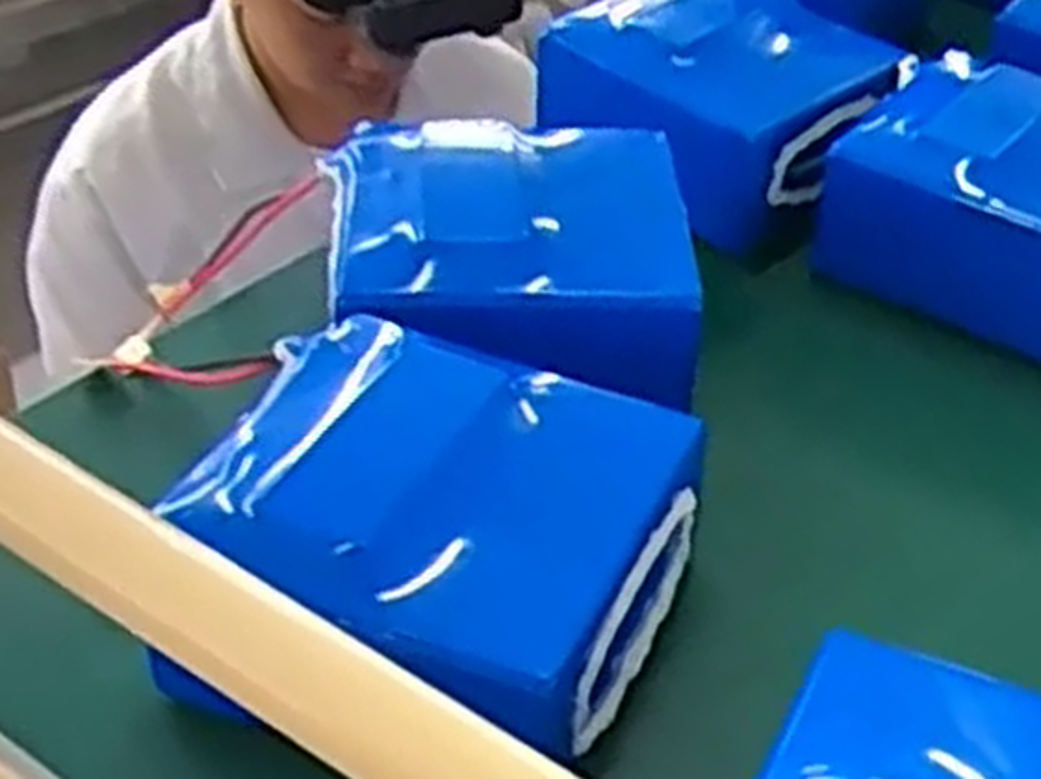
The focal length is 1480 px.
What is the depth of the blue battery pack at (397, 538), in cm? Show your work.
Edge pixels: (275, 345), (677, 594)
Actual size ≈ 16.1 cm
Size in pixels = √((677 − 275)² + (594 − 345)²) = 473 px
Depth = focal length × actual size ÷ size in pixels = 1480 × 16.1 ÷ 473 = 50.4 cm
